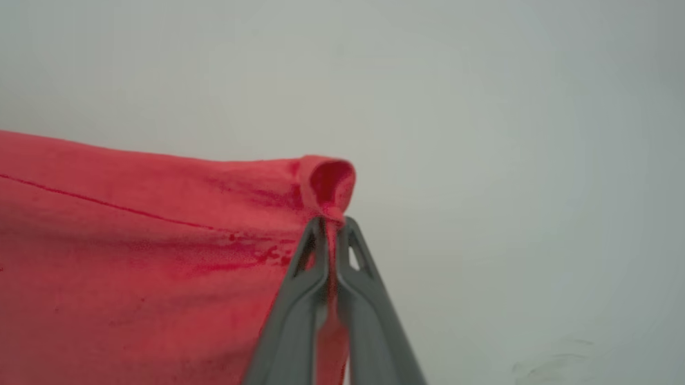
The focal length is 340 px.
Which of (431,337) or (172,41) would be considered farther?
(431,337)

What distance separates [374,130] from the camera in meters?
0.333

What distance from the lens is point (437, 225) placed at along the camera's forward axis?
364mm

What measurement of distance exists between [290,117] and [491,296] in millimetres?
302

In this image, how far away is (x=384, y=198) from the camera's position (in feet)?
1.158

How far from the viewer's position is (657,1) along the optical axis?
12.32 inches

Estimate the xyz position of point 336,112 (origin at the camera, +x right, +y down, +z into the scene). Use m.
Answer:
(-0.006, -0.077, 0.327)

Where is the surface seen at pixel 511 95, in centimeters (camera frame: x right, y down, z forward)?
(16.2, -9.3, 33.2)

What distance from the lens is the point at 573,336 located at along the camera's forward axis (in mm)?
412

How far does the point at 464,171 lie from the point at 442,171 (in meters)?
0.023

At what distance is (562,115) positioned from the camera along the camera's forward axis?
338 millimetres

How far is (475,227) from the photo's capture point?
0.366 meters

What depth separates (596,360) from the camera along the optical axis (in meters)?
0.426

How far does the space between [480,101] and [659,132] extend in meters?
0.187

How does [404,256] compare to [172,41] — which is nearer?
[172,41]

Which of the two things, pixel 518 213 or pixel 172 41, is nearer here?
pixel 172 41

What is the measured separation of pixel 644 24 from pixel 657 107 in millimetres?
80

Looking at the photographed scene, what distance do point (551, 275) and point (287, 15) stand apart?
15.44 inches

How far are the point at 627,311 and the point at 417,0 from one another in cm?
43.4

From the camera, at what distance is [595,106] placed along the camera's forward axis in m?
0.337

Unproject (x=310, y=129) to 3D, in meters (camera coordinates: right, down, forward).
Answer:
(-0.032, -0.062, 0.330)
